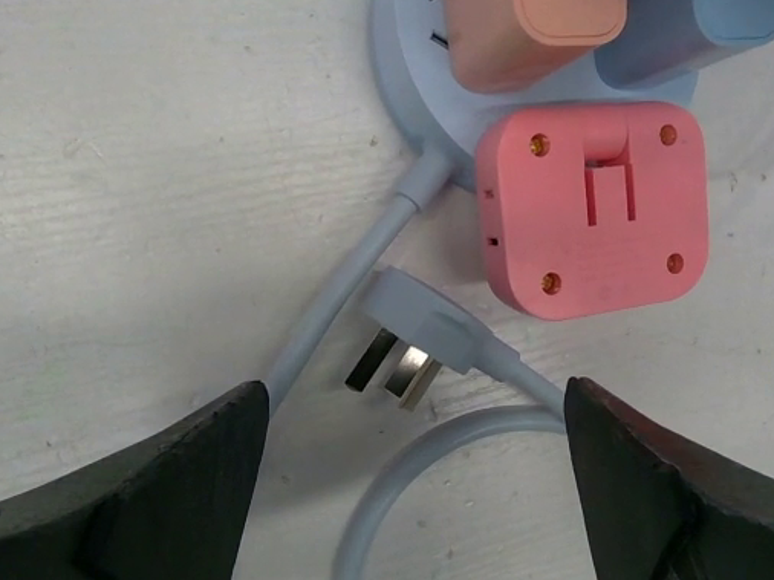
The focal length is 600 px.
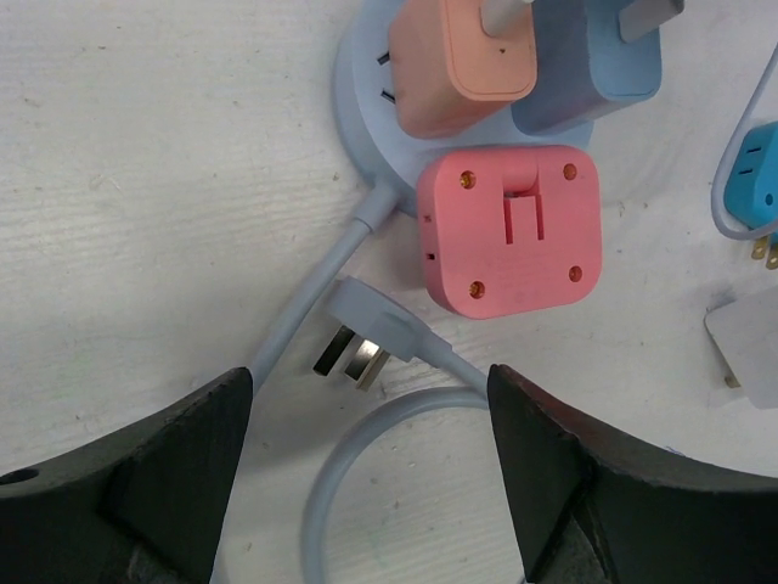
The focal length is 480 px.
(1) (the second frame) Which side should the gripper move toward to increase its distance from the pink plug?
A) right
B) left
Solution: B)
